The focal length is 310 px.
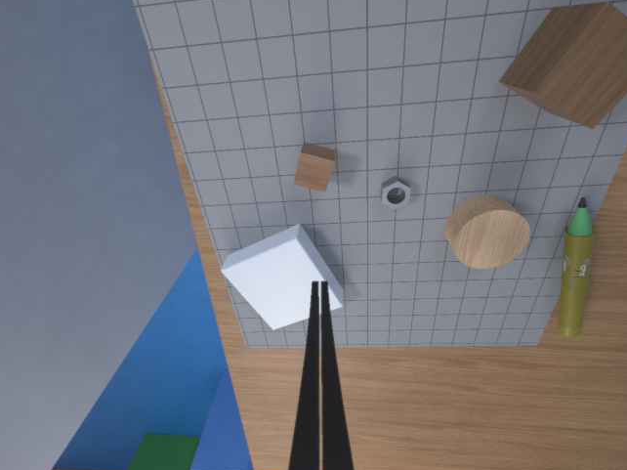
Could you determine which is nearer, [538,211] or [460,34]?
[460,34]

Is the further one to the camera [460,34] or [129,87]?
[129,87]

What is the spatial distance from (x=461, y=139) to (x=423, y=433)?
15.62 inches

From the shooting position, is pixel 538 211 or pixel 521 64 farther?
pixel 538 211

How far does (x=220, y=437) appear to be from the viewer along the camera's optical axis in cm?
134.0

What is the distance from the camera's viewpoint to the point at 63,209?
21.28 inches

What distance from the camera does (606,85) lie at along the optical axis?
0.14m

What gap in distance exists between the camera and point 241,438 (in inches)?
52.58

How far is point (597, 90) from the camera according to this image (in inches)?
5.71

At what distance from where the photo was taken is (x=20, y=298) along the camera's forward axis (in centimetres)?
47.3

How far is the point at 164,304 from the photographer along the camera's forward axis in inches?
53.91

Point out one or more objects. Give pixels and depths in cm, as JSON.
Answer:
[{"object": "nut", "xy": [397, 199], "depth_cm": 22.3}, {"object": "box", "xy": [281, 277], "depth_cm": 24.9}, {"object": "cube", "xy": [314, 167], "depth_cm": 19.5}, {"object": "cylinder", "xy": [486, 232], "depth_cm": 21.2}, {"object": "marker", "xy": [575, 271], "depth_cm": 23.3}]

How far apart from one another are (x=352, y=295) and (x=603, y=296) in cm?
21.9

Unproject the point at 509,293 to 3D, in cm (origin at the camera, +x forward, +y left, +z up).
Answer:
(27.0, -17.4, -5.2)

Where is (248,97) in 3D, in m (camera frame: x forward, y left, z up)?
(0.195, 0.041, 0.088)

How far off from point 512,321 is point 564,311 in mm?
42

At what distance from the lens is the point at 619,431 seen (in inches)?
15.05

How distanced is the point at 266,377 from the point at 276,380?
1.3cm
